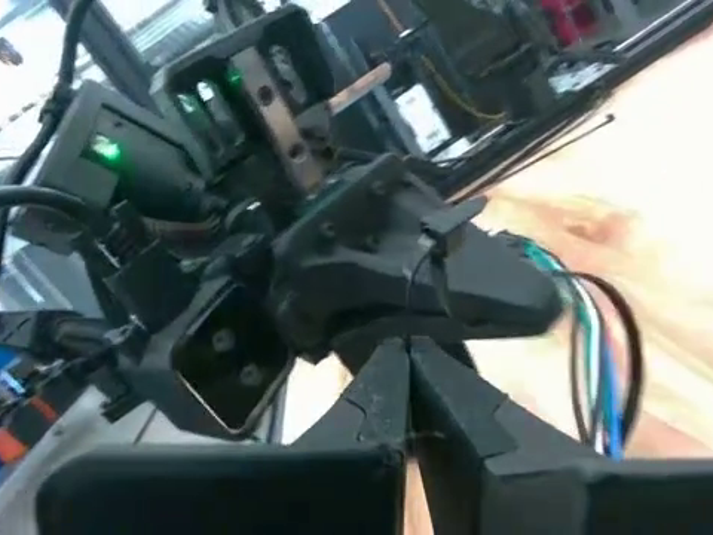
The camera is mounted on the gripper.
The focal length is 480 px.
Depth to pixel [492, 60], please. Reply in plain English. Answer: Approximately 51.6 cm.
What's the depth to pixel [422, 296]? Reply in plain English. Answer: 14.3 cm, roughly.
Find the depth of pixel [217, 387]. Reply in plain English. Answer: Somewhere near 16.7 cm.
Between pixel [45, 314] and pixel [438, 263], which is further from where the shot was taken? Reply in plain English. Answer: Pixel [45, 314] lies farther out.
Depth to pixel [532, 464], please. Reply in plain English. Answer: 5.3 cm, roughly.
Could you work out the distance between pixel [217, 387] and pixel [45, 314]? Reply in plain English. Answer: roughly 49.5 cm
